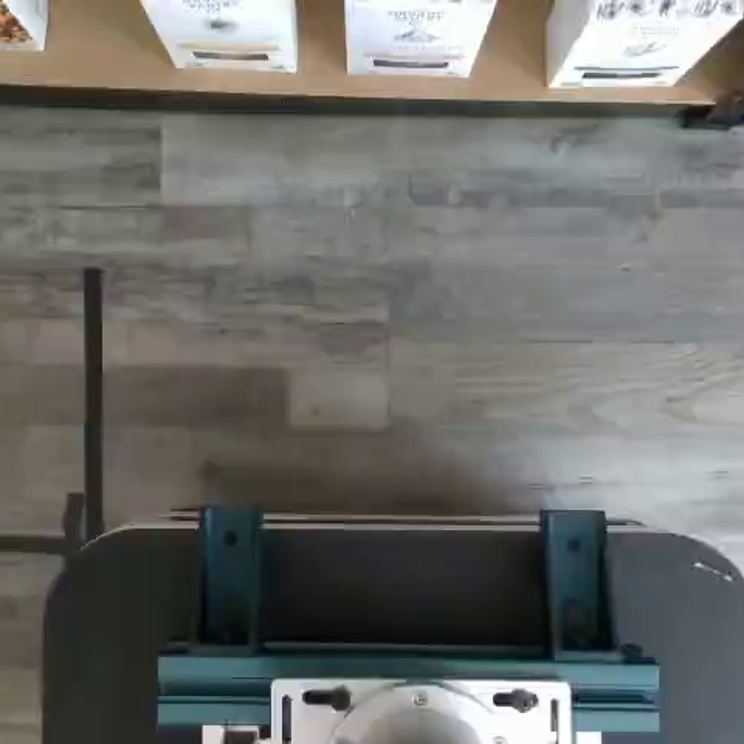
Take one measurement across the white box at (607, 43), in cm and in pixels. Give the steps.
True span ≈ 15.2 cm
Edges: (547, 43), (715, 43)
Span in the image = 715 - 547 = 168 px
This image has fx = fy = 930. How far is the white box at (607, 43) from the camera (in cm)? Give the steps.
Distance = focal length * true span / span in the image = 930 * 15.2 / 168 = 84.1 cm
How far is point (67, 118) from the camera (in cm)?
100.1
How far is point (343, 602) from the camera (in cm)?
64.1
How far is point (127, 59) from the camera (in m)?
0.925
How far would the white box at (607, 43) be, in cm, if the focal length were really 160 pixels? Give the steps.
Distance = focal length * true span / span in the image = 160 * 15.2 / 168 = 14.5 cm
